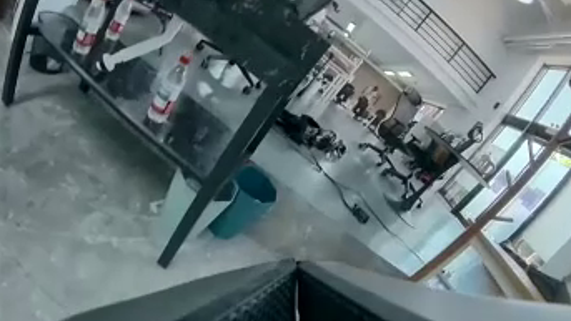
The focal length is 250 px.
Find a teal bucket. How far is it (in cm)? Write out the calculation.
Position in the image: (227, 227)
Opposite edges: (212, 232), (267, 176)
Apparent span = sqrt((267 - 212)^2 + (232 - 176)^2) = 78 px
Real span ≈ 34.2 cm
Distance from the camera = focal length * real span / apparent span = 250 * 34.2 / 78 = 109.6 cm
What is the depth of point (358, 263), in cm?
122.7
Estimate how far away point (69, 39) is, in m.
0.743
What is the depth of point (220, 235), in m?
1.026
